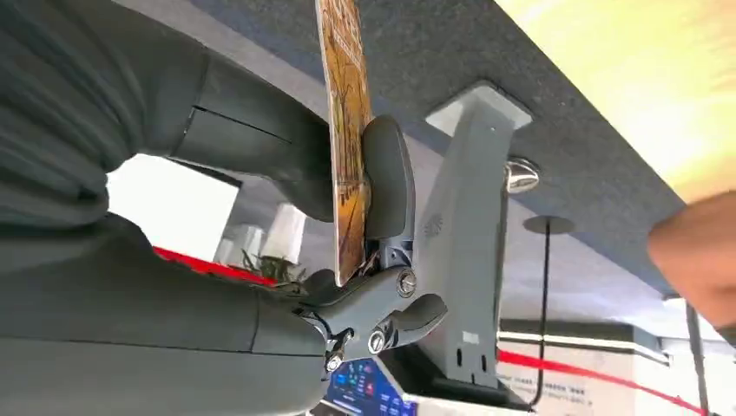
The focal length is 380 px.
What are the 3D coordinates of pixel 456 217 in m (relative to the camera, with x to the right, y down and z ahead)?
(0.289, 0.025, 1.232)

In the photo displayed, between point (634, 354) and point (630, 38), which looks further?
point (634, 354)

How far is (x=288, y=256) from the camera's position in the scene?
2.74 metres

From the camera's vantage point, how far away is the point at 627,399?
13.719 feet

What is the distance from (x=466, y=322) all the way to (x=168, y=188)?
2.07 m

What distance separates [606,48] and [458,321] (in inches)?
38.03

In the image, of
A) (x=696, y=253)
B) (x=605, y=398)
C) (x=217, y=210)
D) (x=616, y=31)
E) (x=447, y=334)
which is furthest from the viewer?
(x=605, y=398)

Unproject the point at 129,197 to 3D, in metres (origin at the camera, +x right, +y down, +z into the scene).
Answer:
(-1.445, -0.081, 2.255)

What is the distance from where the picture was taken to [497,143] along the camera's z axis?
1389mm

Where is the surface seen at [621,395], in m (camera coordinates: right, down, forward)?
(2.876, 2.117, 4.238)

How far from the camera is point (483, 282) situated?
122.0cm

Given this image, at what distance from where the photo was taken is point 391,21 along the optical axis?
3.829 ft

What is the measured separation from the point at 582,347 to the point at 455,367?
4.65 meters

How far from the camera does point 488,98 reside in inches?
53.53

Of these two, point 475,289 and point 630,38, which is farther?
point 475,289

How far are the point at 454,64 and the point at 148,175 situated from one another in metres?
1.99

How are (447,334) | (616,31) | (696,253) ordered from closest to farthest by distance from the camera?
1. (616,31)
2. (696,253)
3. (447,334)

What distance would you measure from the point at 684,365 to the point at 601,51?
6.27m

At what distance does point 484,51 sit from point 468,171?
1.281ft

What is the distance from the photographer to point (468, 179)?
1287 mm

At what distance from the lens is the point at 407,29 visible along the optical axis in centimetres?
118.3

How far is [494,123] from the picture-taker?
4.574 feet

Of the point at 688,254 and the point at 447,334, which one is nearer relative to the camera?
the point at 688,254
